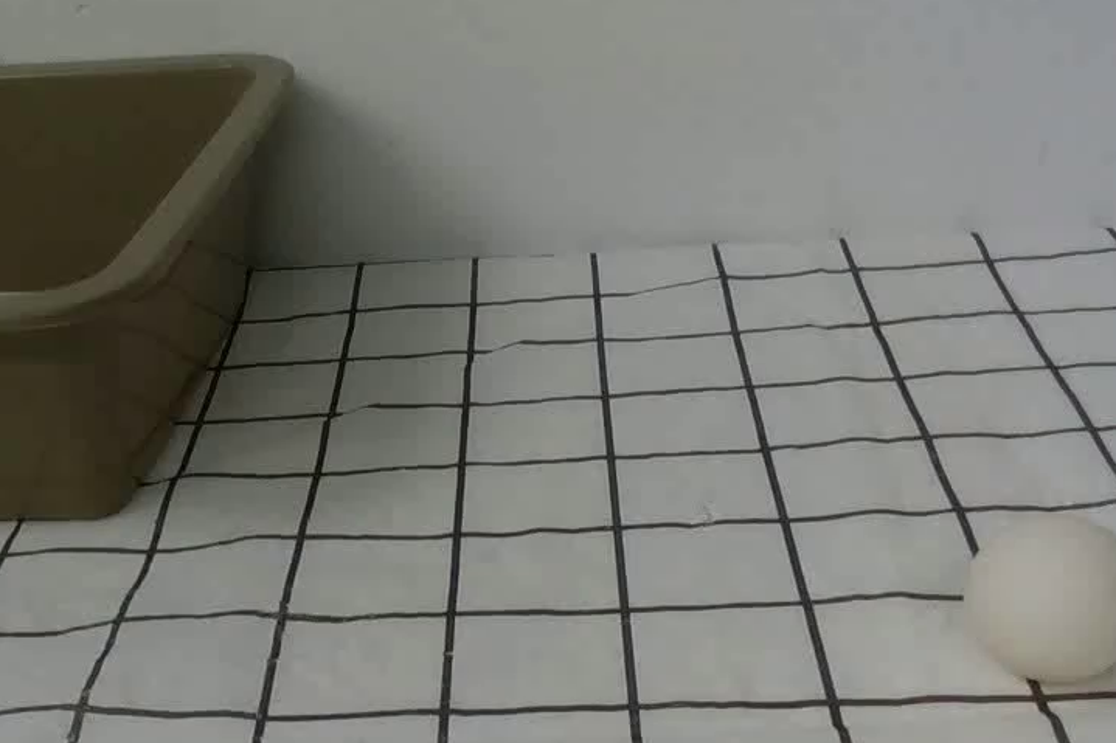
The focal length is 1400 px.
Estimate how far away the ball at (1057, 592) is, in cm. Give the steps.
Physical span ≈ 4.2 cm
Opposite edges: (1057, 512), (1057, 684)
Span in the image = 684 − 512 = 172 px
Depth = focal length × physical span ÷ span in the image = 1400 × 4.2 ÷ 172 = 34.2 cm
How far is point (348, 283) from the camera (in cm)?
59.4
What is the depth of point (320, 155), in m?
0.585
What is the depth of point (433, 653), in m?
0.383
